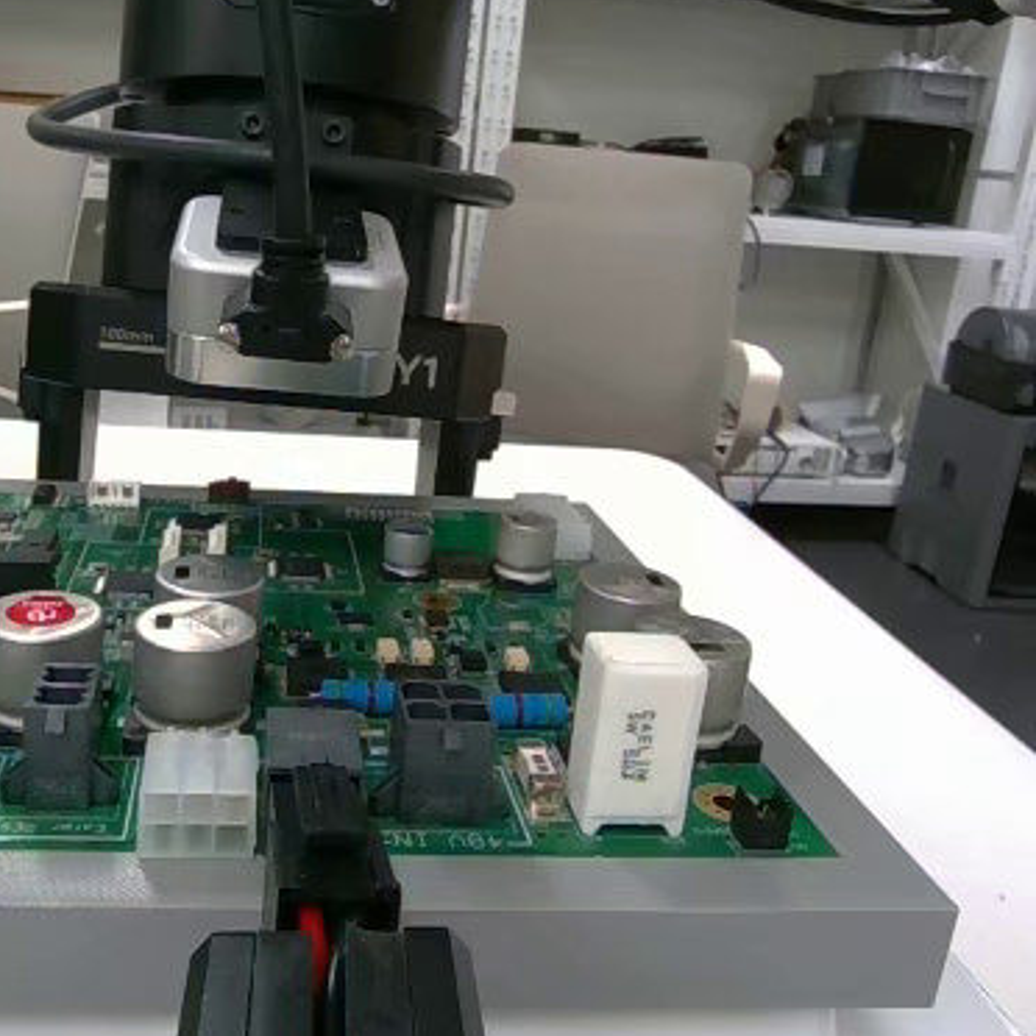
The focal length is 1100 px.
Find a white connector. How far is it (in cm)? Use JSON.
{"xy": [201, 795], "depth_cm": 13.5}
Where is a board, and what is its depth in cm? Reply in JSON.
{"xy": [341, 625], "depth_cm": 20.6}
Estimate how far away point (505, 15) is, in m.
2.290
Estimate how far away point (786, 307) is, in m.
2.895
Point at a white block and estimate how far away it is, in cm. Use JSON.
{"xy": [639, 731], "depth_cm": 14.3}
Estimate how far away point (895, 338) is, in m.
2.854
